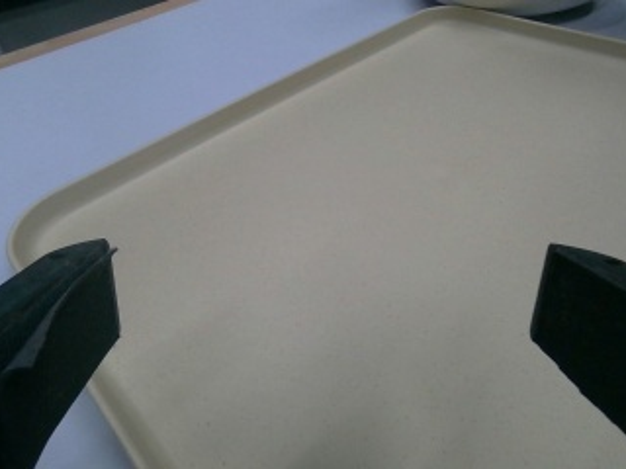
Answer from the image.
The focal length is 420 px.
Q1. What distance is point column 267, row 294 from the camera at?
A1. Around 7.0 in.

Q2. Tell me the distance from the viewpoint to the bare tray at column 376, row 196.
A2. About 8.6 in.

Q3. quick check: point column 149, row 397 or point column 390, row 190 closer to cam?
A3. It's point column 149, row 397.

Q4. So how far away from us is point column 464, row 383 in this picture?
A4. Somewhere near 6.0 in.

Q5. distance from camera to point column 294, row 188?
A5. About 8.8 in from the camera.

